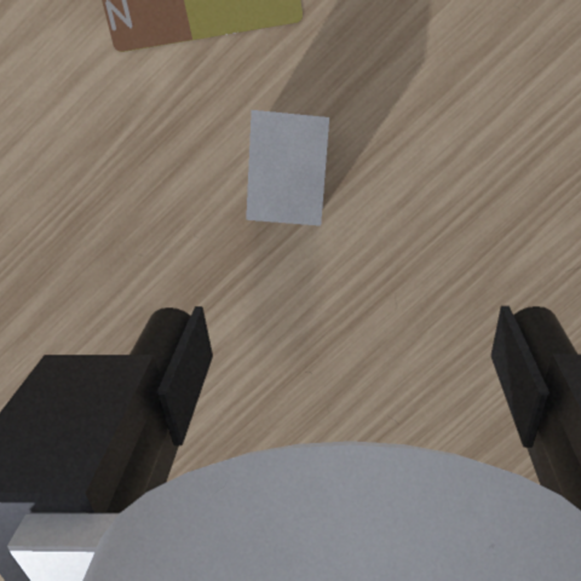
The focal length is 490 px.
lateral offset of the point at 55,57 from the gripper fingers, in centimetres? Left by 13.2 cm
Find the left/right offset of the block near 287,167 relative to the tips of the gripper. In centimetres, please. Left by 2.5 cm
Is the point at 475,55 leftward or rightward of the gripper? Right
What advance is still needed to bring the fingertips level with the block near 287,167, in centimetres? 8.6 cm
sideways offset the point at 119,202 vs gripper
In centimetres, please. Left by 11.0 cm
How far does the TCP still need to travel forward to reach the level of the point at 55,57, in centimetres? 13.8 cm
Along the approach direction, how far is the point at 119,202 past the fingertips, in centimetres? 11.7 cm
